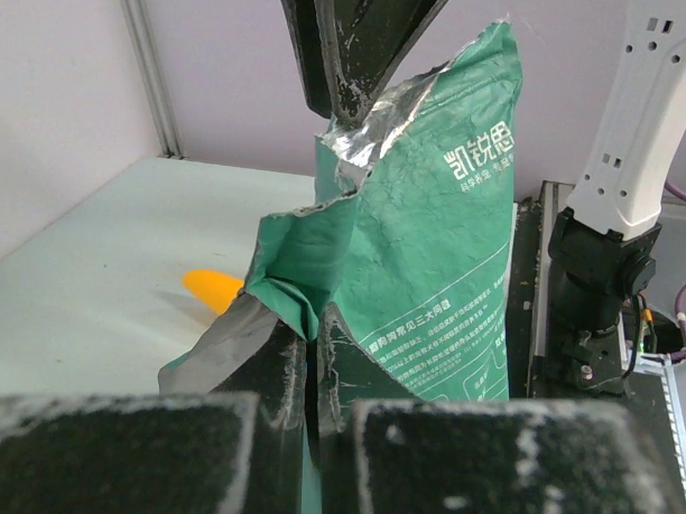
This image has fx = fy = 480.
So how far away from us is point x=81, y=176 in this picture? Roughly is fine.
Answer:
81 cm
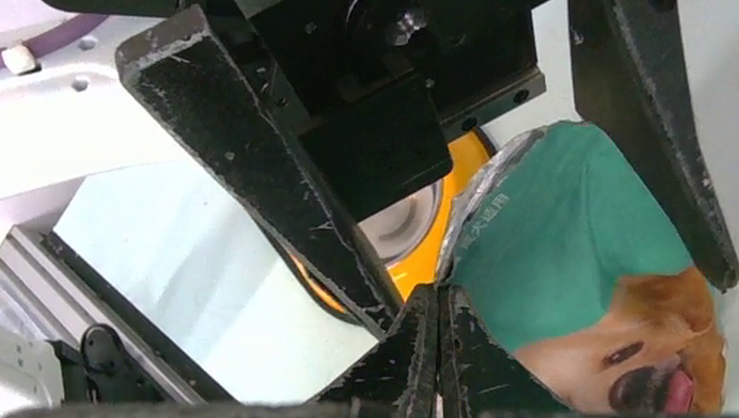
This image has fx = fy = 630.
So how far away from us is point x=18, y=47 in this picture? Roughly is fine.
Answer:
25 cm
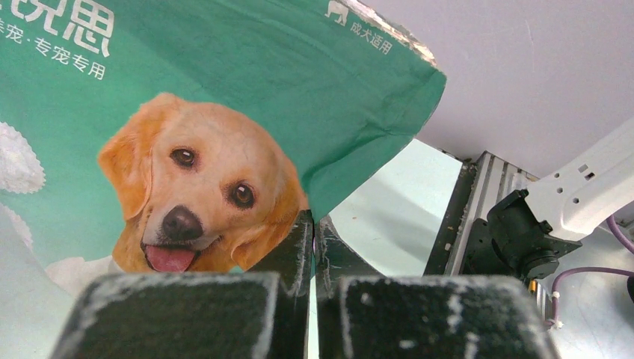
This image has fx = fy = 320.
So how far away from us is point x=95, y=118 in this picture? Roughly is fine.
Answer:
14 cm
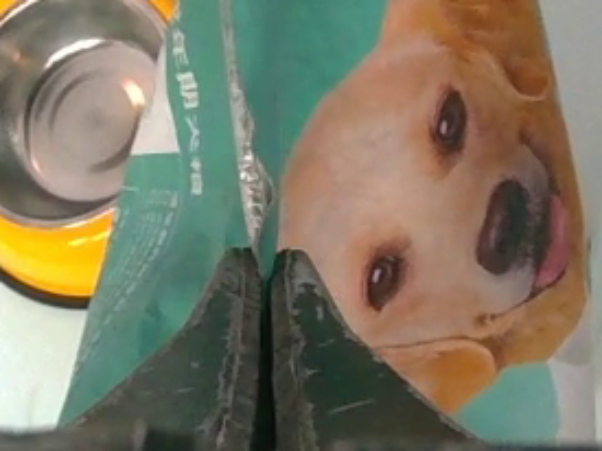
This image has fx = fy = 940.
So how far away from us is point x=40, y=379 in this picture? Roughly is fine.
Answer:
53 cm
